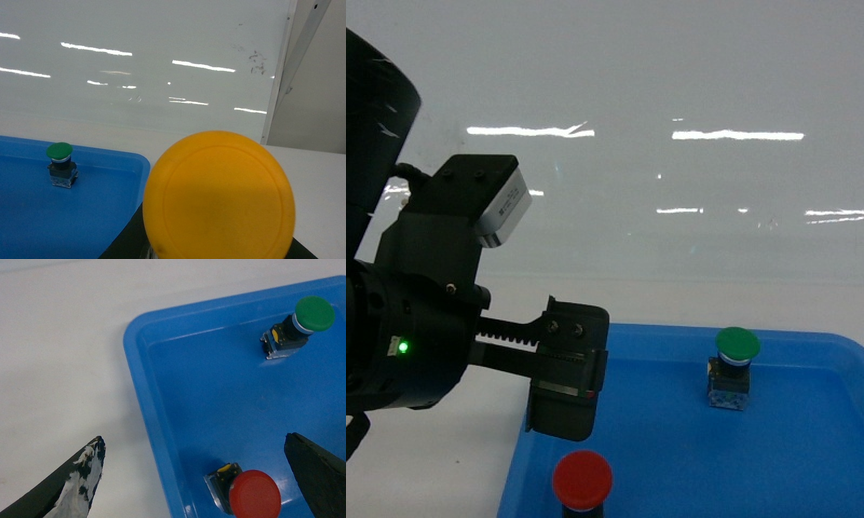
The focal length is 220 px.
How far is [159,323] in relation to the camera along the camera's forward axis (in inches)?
9.65

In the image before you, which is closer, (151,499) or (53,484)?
(53,484)

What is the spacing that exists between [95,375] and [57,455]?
92mm

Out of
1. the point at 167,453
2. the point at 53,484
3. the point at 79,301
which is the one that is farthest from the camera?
the point at 79,301

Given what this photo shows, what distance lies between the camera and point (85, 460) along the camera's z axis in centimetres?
8.2

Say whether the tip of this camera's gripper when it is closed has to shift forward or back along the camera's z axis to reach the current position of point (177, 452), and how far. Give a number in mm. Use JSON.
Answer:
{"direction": "forward", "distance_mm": 133}

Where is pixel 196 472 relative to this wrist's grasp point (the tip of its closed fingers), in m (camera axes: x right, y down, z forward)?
(0.012, 0.059, 0.129)

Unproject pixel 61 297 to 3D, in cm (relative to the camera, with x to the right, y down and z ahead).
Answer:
(-14.5, -12.3, 27.4)

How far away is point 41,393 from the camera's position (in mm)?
237

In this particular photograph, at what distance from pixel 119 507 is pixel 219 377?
17.7 cm

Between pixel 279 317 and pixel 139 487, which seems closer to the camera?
pixel 139 487

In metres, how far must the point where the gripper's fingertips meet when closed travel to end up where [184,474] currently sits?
0.14

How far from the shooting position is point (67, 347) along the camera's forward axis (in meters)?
0.26

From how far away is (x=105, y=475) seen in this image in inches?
8.70

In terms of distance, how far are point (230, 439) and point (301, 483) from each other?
14.8cm

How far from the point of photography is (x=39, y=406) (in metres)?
0.23

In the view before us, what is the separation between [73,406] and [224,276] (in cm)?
26.7

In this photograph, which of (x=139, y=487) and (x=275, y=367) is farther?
(x=275, y=367)

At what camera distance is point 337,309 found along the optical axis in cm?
31.4

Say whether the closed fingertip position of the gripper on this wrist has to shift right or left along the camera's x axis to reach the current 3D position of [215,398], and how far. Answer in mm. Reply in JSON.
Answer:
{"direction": "right", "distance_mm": 36}

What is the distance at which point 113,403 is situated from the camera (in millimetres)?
242

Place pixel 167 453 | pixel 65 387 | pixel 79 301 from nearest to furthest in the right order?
pixel 167 453
pixel 65 387
pixel 79 301

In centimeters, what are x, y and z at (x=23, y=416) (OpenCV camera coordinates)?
(-16.1, 2.3, 22.8)

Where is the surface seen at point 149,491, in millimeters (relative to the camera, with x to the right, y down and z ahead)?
(-28, 98, 220)

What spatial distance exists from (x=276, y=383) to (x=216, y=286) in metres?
0.16

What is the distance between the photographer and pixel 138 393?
21.7cm

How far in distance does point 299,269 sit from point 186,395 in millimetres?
274
